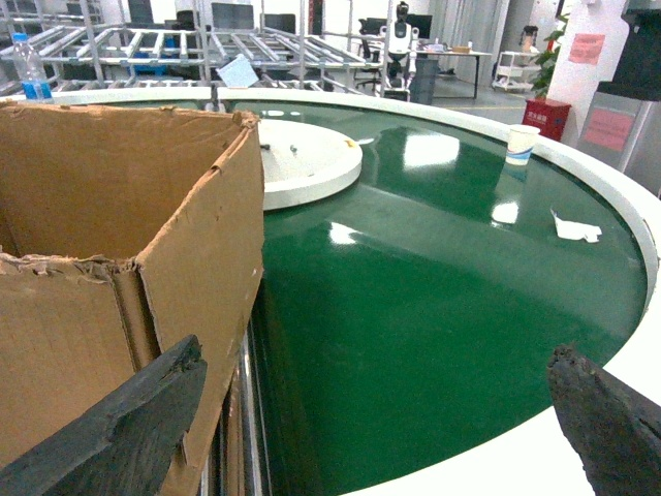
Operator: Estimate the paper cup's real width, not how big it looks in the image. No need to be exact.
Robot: Around 0.06 metres across.
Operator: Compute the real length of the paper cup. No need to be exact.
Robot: I'd guess 0.10 metres.
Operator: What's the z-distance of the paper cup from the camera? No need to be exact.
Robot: Its depth is about 1.00 metres.
